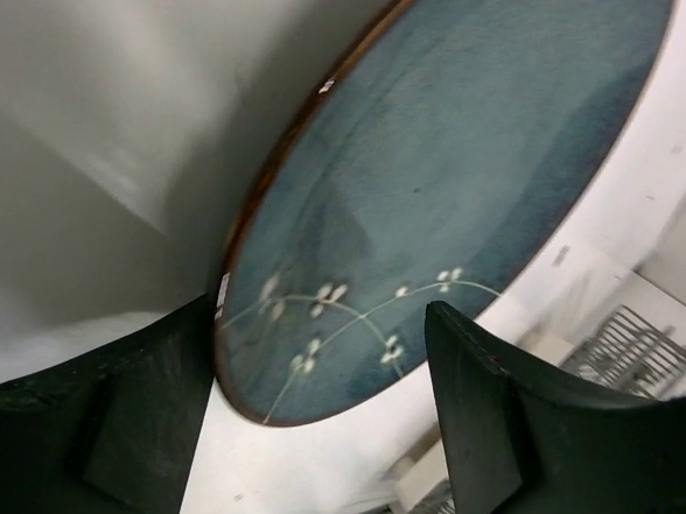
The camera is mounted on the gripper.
Pixel (237, 287) nearer to the lens than pixel (145, 366)? (Y/N) N
Which is nearer in depth, pixel (666, 284) or pixel (391, 290)? Pretty sure it's pixel (391, 290).
Is pixel (170, 150) more than 8 cm from where the picture was taken? (Y/N) Y
Give me the depth of pixel (169, 365). 11 cm.
What's the z-distance of pixel (257, 156) from the camera? Roughly 12 cm.
Find the real distance, not the image one, between pixel (169, 365) and pixel (257, 156). I get 6 cm.
